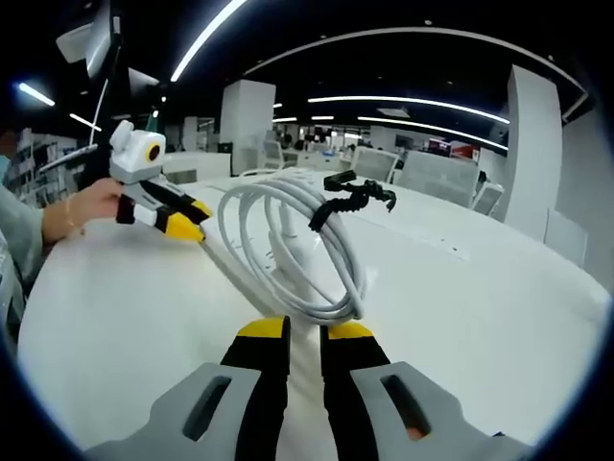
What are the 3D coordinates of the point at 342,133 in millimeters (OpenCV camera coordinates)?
(931, -2442, 4615)

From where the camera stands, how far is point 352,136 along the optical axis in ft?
15.035

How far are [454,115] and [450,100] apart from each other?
555 mm

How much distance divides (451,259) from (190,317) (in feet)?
1.071

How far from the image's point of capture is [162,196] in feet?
0.768

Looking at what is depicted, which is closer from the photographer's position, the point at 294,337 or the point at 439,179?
the point at 294,337

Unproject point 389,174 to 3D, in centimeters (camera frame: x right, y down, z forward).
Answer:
(75.0, -50.8, 167.6)

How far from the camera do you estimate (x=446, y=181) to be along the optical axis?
2.582 feet

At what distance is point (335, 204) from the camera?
0.265 ft

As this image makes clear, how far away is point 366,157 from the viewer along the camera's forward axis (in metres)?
1.642

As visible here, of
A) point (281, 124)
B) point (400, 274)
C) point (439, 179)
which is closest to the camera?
point (400, 274)

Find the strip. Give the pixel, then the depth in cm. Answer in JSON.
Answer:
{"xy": [241, 273], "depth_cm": 19.1}

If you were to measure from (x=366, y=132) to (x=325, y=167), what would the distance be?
2716 millimetres

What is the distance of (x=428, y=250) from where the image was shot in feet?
0.883

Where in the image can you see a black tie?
(347,203)

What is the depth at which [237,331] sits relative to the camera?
12.5 centimetres

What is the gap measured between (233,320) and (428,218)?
0.467 meters

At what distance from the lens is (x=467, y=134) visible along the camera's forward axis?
307.1 cm

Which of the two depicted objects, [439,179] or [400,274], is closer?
[400,274]
